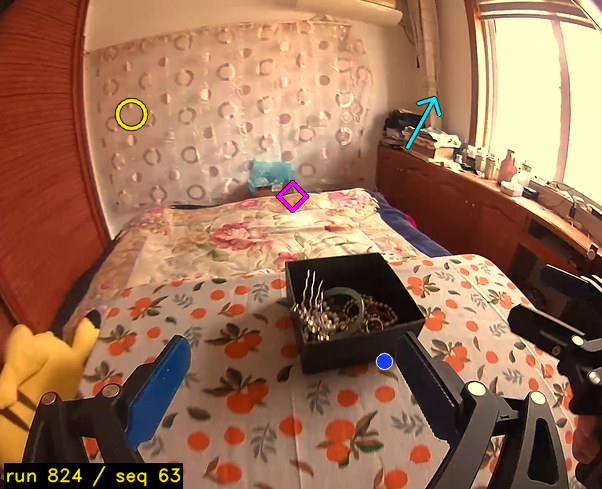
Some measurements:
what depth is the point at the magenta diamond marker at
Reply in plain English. Its depth is about 1.45 m.
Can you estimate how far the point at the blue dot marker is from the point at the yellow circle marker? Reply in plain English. About 2.20 m.
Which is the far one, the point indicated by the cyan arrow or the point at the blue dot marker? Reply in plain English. The point indicated by the cyan arrow lies farther out.
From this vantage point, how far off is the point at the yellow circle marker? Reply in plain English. The camera is 1.48 m from the point at the yellow circle marker.
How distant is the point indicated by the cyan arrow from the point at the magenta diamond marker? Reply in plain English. Close to 1.51 m.
